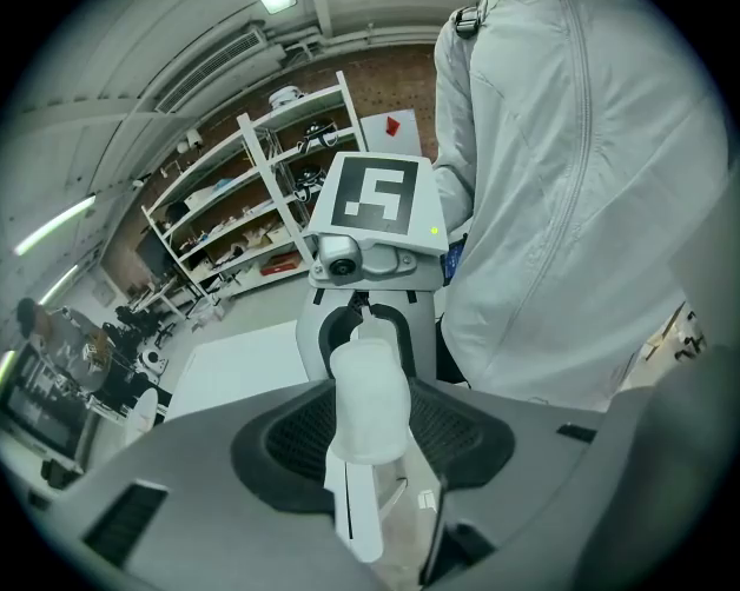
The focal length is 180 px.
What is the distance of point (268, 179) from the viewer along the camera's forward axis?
5.498ft

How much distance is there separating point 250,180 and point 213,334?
2437 millimetres

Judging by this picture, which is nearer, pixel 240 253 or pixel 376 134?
pixel 376 134

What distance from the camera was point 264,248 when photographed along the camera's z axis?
86.82 inches

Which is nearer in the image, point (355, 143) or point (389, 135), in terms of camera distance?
point (389, 135)

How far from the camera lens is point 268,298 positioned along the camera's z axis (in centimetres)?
251.3

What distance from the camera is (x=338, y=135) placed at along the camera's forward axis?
142.3cm

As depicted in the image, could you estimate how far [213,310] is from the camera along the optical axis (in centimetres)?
234.0

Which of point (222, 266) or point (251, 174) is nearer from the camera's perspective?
point (251, 174)

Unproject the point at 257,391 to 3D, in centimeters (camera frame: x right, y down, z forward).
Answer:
(-32.5, 28.0, 43.8)

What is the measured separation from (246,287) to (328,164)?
2.251 metres

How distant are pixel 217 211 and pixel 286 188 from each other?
4.528ft

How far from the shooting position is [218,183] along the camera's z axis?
62.05 inches

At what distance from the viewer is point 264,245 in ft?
7.250

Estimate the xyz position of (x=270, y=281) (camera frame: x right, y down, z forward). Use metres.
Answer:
(-1.548, -0.205, 2.587)

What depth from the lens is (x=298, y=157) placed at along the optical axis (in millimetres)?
2023

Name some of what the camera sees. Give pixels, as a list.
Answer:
- frosted lid (371, 397)

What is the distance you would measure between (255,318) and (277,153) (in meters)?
2.316
